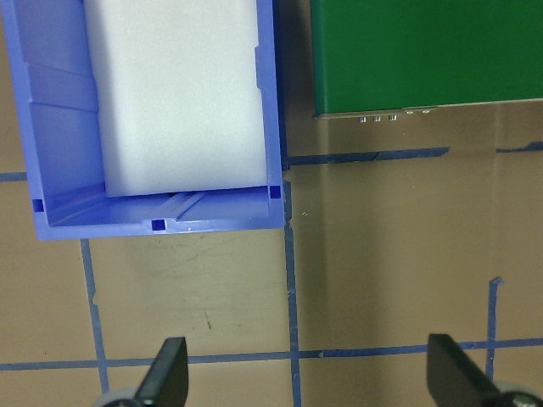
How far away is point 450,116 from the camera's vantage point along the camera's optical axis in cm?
43.2

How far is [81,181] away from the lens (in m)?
0.371

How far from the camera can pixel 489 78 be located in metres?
0.356

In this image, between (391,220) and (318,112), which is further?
(391,220)

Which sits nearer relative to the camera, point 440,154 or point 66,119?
point 66,119

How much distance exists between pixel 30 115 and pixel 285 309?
1.085 feet

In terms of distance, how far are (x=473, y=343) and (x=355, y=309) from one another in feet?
0.499

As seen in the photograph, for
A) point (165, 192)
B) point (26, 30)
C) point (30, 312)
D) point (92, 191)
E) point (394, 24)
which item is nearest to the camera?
point (26, 30)

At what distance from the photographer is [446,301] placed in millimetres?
471

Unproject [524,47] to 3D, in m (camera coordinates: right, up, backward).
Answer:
(0.224, 0.140, -0.351)

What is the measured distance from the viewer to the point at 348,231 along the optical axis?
0.458 meters

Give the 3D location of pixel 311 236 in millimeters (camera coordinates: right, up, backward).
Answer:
(43, -38, -460)

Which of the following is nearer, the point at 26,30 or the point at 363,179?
the point at 26,30

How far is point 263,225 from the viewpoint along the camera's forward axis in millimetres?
318

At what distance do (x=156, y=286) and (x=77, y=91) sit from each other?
0.771 feet

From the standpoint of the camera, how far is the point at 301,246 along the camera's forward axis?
1.517 ft

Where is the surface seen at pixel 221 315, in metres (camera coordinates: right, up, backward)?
(-0.065, -0.137, -0.480)

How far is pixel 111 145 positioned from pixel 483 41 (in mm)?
372

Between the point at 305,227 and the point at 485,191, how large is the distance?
0.208 meters

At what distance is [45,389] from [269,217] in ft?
1.365

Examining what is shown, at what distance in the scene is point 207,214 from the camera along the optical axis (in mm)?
333

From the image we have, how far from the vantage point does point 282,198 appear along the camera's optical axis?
316 mm

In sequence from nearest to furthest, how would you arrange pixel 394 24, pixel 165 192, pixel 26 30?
pixel 26 30, pixel 394 24, pixel 165 192
